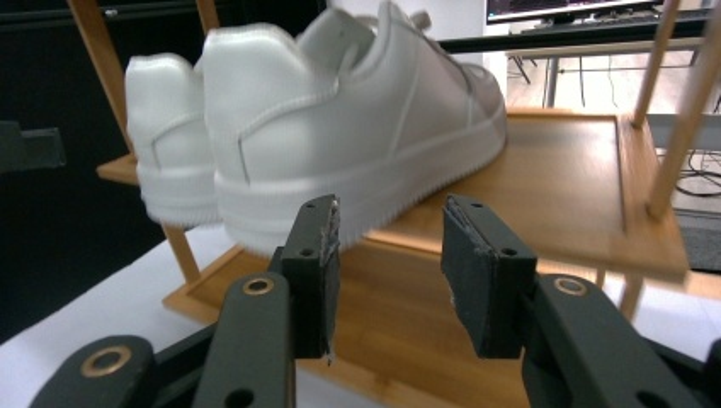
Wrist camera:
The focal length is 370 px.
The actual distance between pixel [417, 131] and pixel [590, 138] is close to sixteen centimetres.
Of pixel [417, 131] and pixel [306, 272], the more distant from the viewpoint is pixel [417, 131].
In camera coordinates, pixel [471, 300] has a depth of eight centimetres.
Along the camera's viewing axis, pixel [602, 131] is twenty-eight centimetres out.
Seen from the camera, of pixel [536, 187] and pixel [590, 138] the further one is pixel [590, 138].
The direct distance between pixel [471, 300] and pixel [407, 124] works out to thirteen centimetres.
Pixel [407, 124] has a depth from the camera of twenty centimetres.
